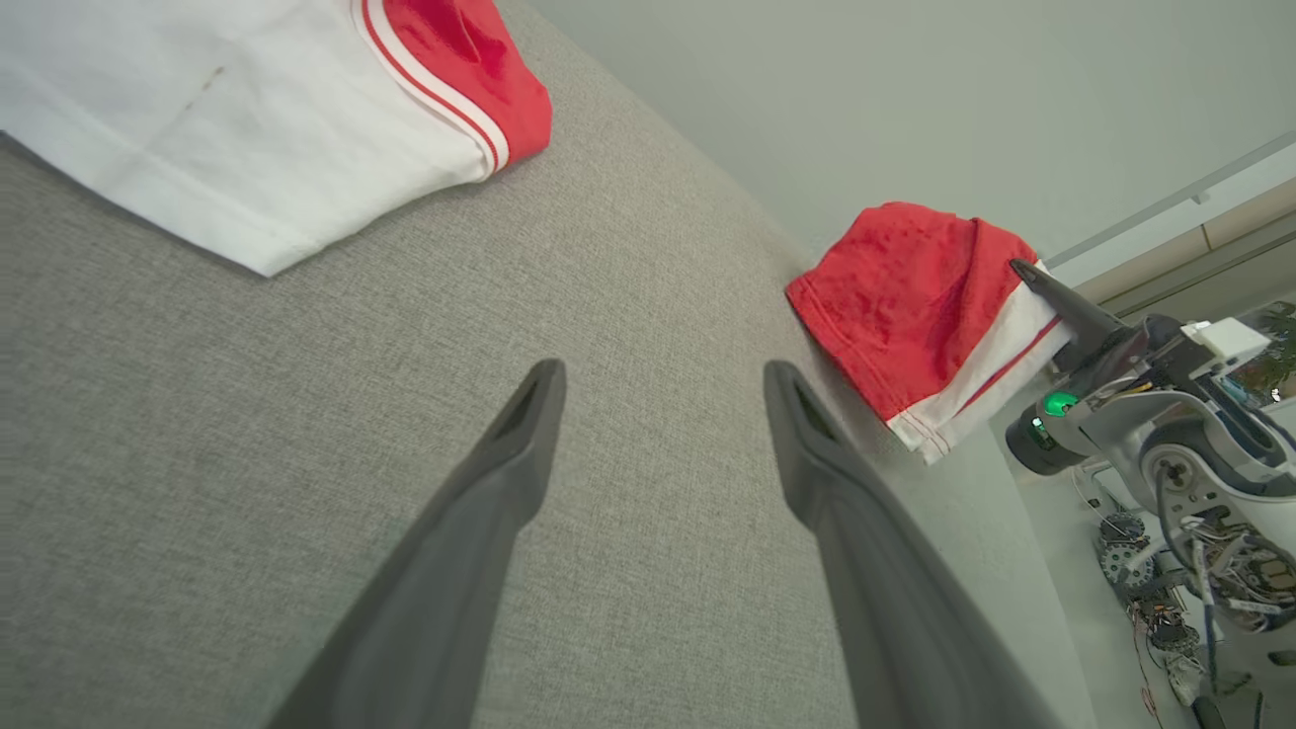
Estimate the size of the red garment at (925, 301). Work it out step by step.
Physical size ≈ 14.8 cm
Opposite edges: (852, 225), (1013, 392)
Size in the image = √((1013 − 852)² + (392 − 225)²) = 232 px
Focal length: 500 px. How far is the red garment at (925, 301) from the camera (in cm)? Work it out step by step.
Distance = focal length × physical size ÷ size in the image = 500 × 14.8 ÷ 232 = 31.9 cm
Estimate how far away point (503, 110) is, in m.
0.208
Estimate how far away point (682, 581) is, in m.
0.199
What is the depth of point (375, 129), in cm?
16.0
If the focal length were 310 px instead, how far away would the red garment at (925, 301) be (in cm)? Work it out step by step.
Distance = focal length × physical size ÷ size in the image = 310 × 14.8 ÷ 232 = 19.8 cm
